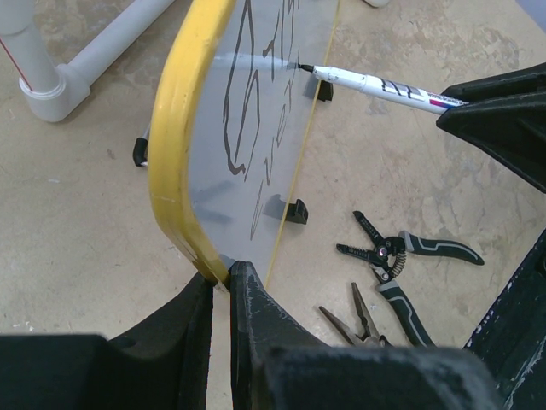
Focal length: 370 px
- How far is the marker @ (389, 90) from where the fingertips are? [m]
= 0.132
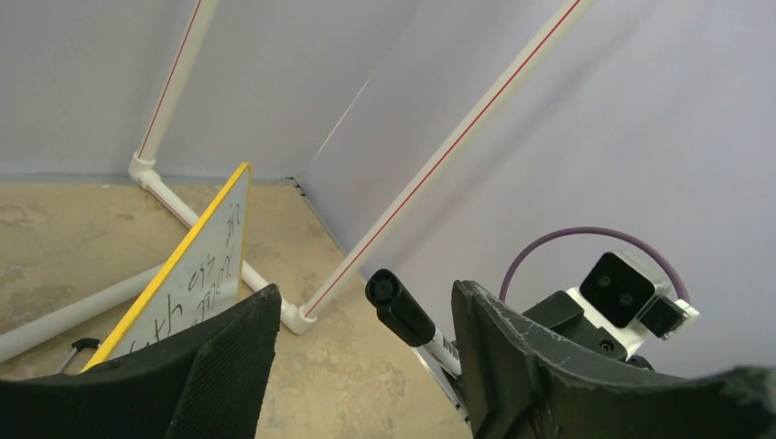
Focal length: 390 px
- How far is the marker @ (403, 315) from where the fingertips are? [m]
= 0.021
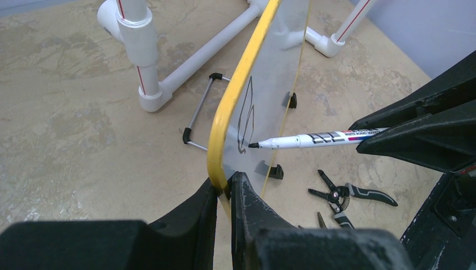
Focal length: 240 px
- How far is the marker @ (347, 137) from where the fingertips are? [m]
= 0.090
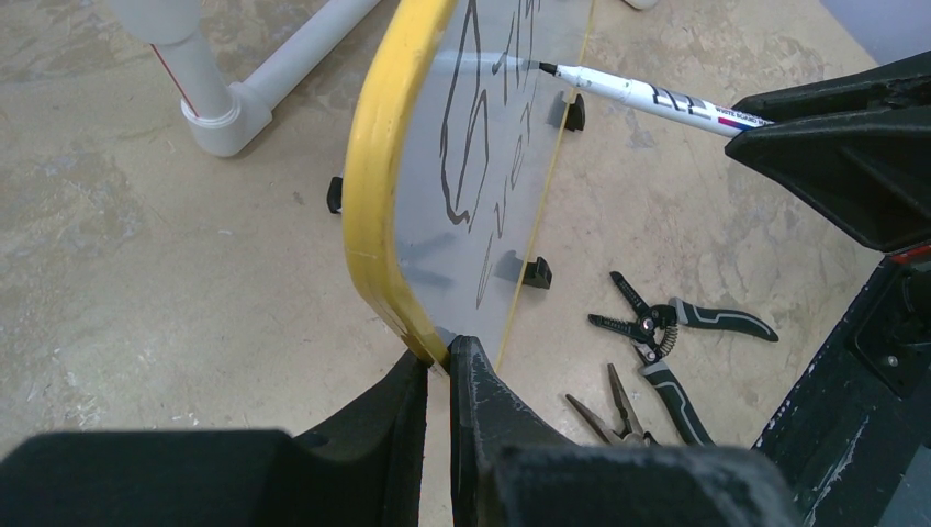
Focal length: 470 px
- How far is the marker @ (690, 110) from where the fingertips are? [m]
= 0.130
